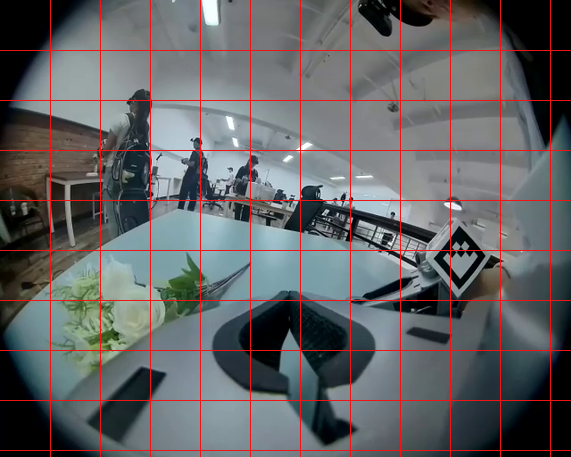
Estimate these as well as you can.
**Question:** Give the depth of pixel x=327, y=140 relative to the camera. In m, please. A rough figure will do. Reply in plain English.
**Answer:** From where the picture was taken, pixel x=327, y=140 is about 2.3 m away.

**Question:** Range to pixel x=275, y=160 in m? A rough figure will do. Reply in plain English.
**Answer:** Relative to the camera, pixel x=275, y=160 sits at a depth of 5.1 m.

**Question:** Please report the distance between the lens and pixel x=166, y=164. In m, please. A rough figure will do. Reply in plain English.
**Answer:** Measured from the camera, pixel x=166, y=164 is 2.8 m away.

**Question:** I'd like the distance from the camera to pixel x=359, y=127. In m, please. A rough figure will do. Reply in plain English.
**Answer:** From where the picture was taken, pixel x=359, y=127 is about 2.4 m away.

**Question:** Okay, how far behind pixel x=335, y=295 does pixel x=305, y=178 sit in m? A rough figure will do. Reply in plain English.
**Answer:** Along the optical axis, pixel x=305, y=178 is offset behind pixel x=335, y=295 by 5.1 m.

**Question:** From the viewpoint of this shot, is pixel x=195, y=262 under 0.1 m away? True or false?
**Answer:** false

